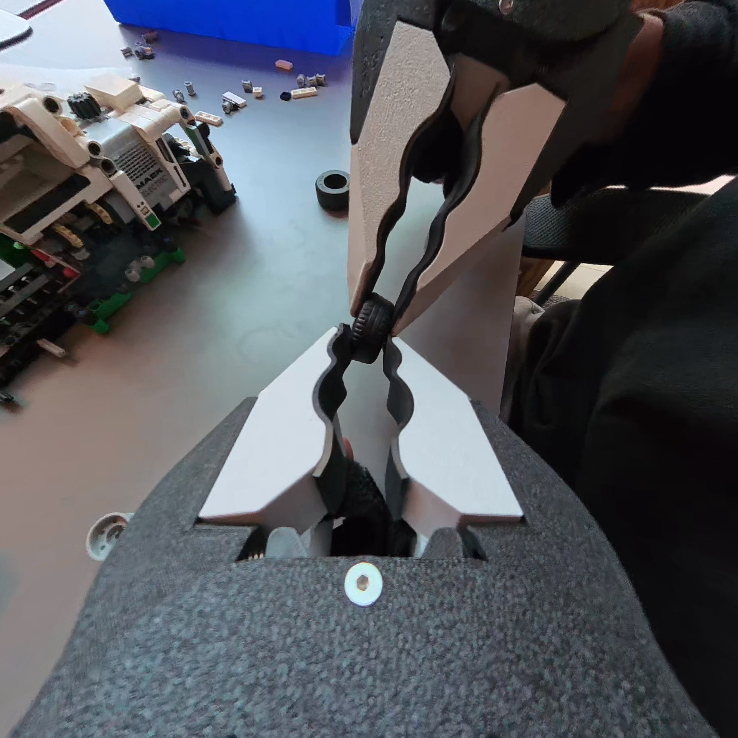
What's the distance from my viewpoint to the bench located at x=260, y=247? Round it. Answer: 22 cm.
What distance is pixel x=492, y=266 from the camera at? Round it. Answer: 22 cm.
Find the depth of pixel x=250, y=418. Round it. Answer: 9 cm.
